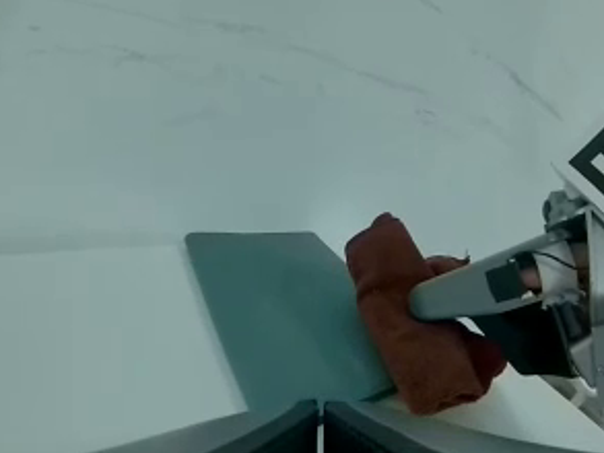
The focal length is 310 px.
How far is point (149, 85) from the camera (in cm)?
22.3
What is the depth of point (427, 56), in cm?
34.4
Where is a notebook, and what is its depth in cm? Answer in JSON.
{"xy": [273, 316], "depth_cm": 24.0}
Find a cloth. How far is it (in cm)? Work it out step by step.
Pixel: (409, 330)
Edges: (379, 215), (460, 404)
Size in pixels = √((460 − 379)² + (404 − 215)²) = 206 px
True size ≈ 14.5 cm
Distance from the camera = focal length × true size / size in pixels = 310 × 14.5 / 206 = 21.8 cm
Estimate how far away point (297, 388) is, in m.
0.189
